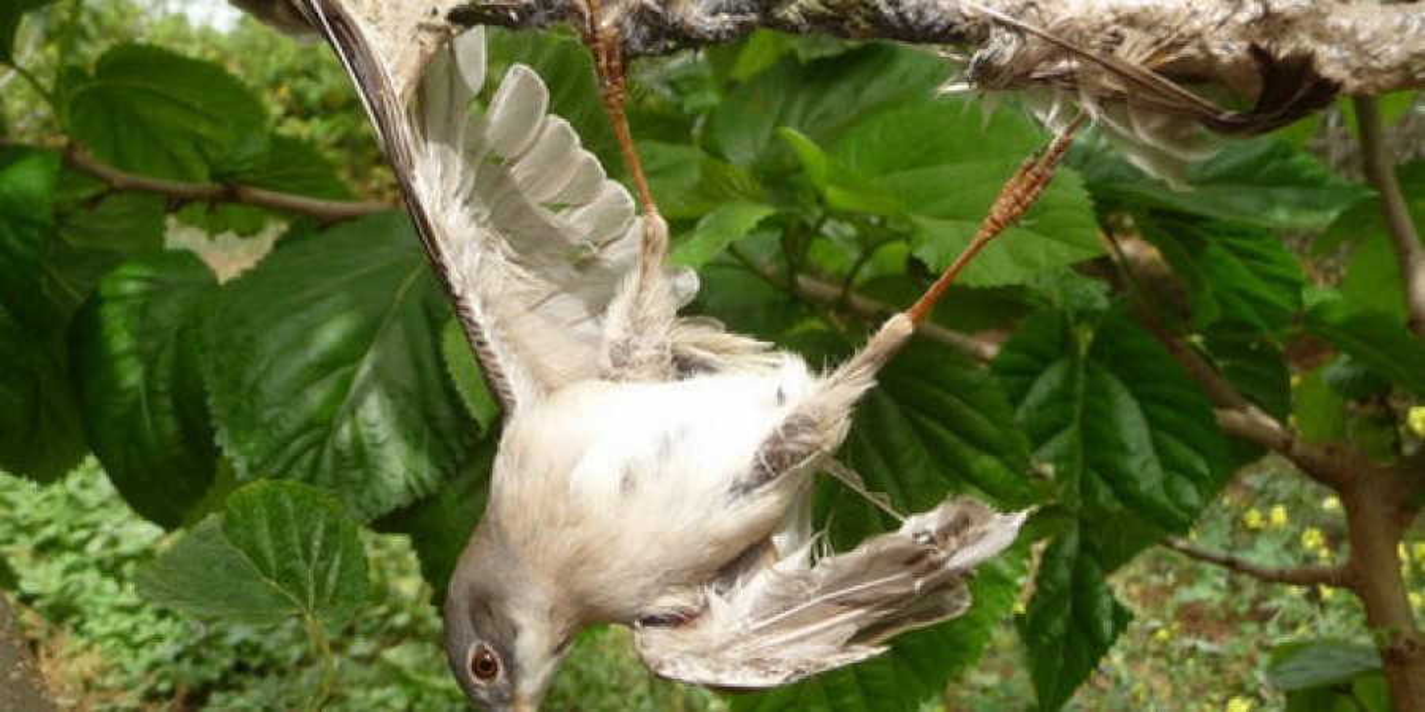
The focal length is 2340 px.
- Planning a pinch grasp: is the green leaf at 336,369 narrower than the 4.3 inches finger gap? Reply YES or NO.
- YES.
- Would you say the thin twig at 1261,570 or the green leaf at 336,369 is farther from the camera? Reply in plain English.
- I'd go with the thin twig.
